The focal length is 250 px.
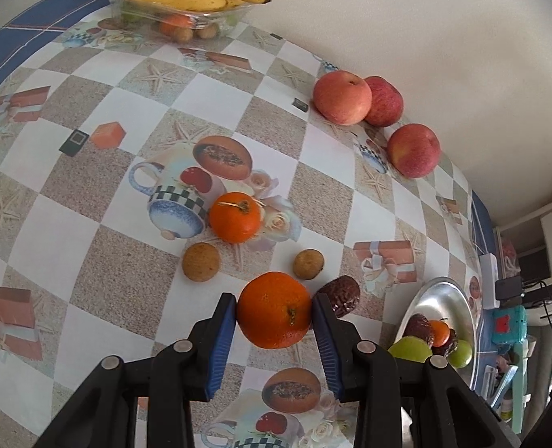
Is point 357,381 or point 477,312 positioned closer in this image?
point 357,381

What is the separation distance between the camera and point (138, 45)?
206 millimetres

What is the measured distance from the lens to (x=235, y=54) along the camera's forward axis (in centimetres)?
26.5

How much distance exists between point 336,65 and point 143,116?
0.33m

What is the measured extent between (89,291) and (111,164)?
0.10 meters

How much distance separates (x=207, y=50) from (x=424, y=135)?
0.986 feet

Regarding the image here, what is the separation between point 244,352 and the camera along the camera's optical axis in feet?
0.52

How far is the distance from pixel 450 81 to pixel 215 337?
19.34 inches

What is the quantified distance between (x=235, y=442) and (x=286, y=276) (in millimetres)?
138

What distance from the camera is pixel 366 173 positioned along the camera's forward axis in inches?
10.72

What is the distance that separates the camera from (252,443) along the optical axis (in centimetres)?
13.1

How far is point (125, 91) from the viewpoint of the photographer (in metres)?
0.18

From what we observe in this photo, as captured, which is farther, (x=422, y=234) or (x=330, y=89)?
(x=422, y=234)

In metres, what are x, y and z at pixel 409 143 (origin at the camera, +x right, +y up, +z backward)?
(0.174, 0.106, -0.280)

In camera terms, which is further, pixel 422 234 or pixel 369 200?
pixel 422 234

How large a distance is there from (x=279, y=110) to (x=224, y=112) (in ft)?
0.20

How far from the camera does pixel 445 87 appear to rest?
1.034ft

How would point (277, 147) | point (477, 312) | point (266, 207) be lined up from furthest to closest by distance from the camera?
1. point (477, 312)
2. point (277, 147)
3. point (266, 207)

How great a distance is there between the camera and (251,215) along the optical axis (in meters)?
0.17

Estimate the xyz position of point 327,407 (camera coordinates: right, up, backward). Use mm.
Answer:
(45, -156, -167)

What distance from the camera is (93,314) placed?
123mm

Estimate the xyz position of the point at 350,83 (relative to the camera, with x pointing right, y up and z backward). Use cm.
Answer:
(8.6, 16.3, -24.5)

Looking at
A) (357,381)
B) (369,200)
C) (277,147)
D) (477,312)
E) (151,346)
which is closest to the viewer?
(357,381)
